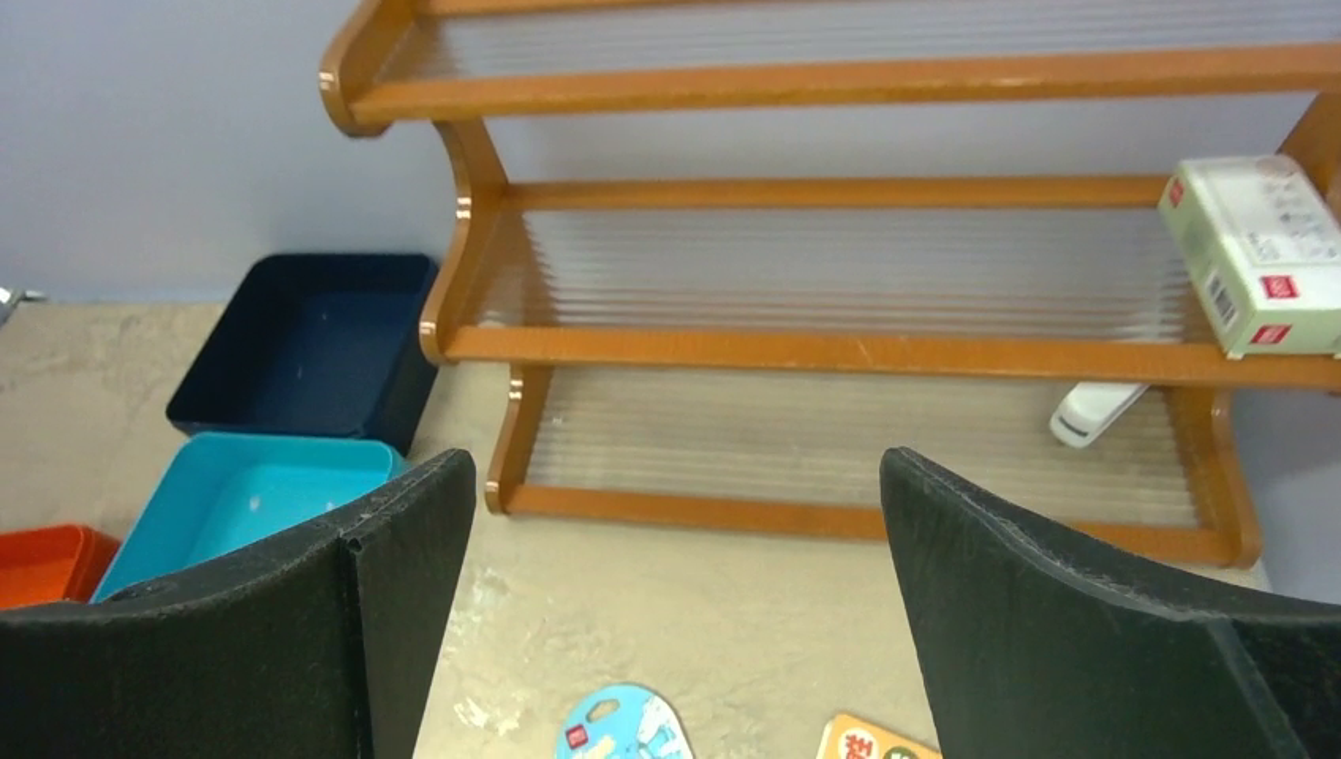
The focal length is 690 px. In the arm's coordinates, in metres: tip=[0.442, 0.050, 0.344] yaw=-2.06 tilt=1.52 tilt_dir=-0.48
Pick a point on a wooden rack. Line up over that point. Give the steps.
Wooden rack: at (383, 87)
Going straight down, the gripper lands at: (758, 728)
Offset right in the picture ≈ -0.144 m
Offset up in the picture ≈ 0.225 m
Picture right, in the arm's axes = (cos(yaw), sin(yaw)) = (cos(-2.06), sin(-2.06)) = (-0.470, -0.883)
Picture up, in the arm's axes = (-sin(yaw), cos(yaw)) = (0.883, -0.470)
Move = offset right × picture right + offset up × picture up = -0.144 × (-0.470, -0.883) + 0.225 × (0.883, -0.470) = (0.266, 0.021) m
New position = tip + move = (0.442, 0.050) + (0.266, 0.021) = (0.708, 0.071) m
Length of the move = √(0.266² + 0.021²) = 0.267 m
Lined up before moving (within 0.02 m)? 0.267 ≥ 0.02, so no
